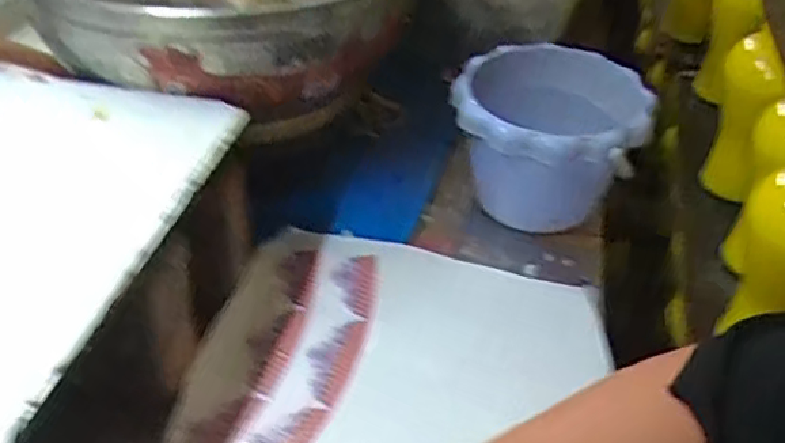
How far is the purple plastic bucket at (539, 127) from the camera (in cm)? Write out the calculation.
Edge pixels: (449, 101), (655, 101)
True span ≈ 17.3 cm
Span in the image = 655 - 449 = 206 px
Focal length ≈ 760 px
Depth = focal length * true span / span in the image = 760 * 17.3 / 206 = 63.8 cm
